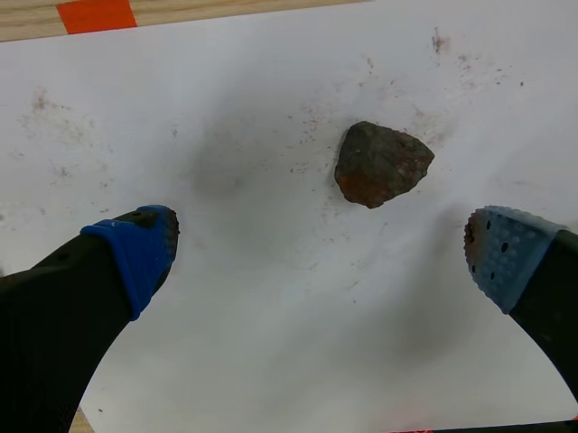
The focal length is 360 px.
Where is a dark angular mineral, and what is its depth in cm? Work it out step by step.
Position in the image: (379, 164)
Edge pixels: (338, 154), (419, 181)
Size in the image = sqrt((419 - 338)^2 + (181 - 154)^2) = 85 px
Physical size: about 2.6 cm
Depth = focal length * physical size / size in the image = 360 * 2.6 / 85 = 11.0 cm
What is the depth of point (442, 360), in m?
0.169
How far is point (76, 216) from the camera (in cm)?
12.8
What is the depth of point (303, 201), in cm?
12.6
